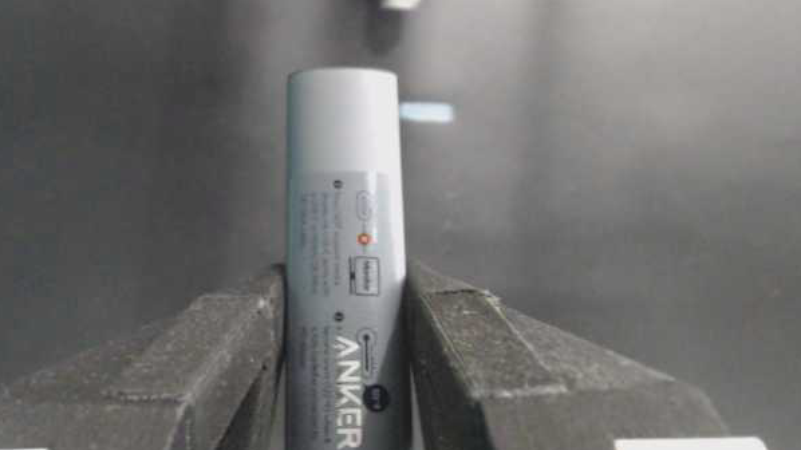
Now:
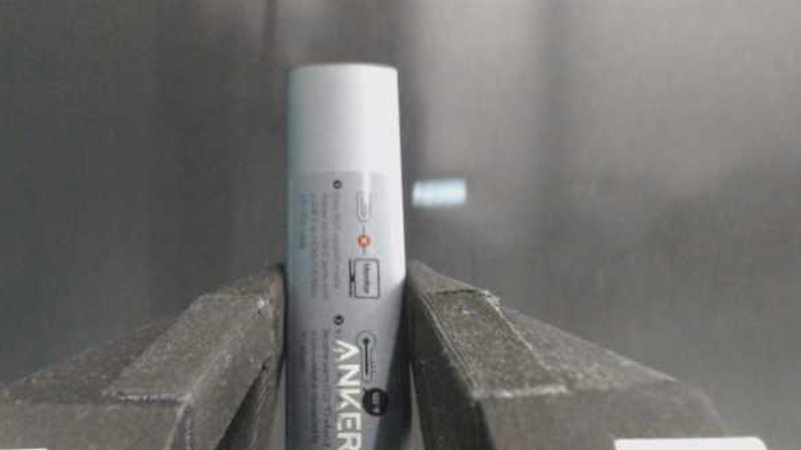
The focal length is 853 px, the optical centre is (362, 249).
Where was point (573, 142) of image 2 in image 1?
[559, 68]
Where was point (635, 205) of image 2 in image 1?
[611, 134]
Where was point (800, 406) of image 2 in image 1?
[751, 341]
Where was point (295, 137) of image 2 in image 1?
moved
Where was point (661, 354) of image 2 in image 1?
[624, 278]
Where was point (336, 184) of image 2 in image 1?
moved
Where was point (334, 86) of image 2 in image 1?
moved
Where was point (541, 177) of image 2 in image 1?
[525, 98]
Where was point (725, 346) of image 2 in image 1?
[685, 277]
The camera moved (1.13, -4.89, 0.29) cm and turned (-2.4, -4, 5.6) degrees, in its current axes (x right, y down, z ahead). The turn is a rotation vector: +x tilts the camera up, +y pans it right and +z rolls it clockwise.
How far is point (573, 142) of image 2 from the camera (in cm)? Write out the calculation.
In image 1: (559, 68)
Lens distortion: small
Without the rotation = (559, 68) rotated by (2.4, 4, -5.6) degrees = (604, 5)
Shift in y = 5 - 142 = -137 px
Pixels from centre = 5 - 249 = -244 px
Depth = (focal length * move down - pixels from centre * move ahead) / shift = (853 * (-4.89) - (-244) * 0.29) / (-137) = (-4171.17 - (-70.76)) / (-137) = -4100.41 / (-137) = 29.9 cm
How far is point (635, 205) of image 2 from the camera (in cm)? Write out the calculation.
In image 1: (611, 134)
Lens distortion: small
Without the rotation = (611, 134) rotated by (2.4, 4, -5.6) degrees = (664, 67)
Shift in y = 67 - 205 = -138 px
Pixels from centre = 67 - 249 = -182 px
Depth = (focal length * move down - pixels from centre * move ahead) / shift = (853 * (-4.89) - (-182) * 0.29) / (-138) = (-4171.17 - (-52.78)) / (-138) = -4118.39 / (-138) = 29.8 cm
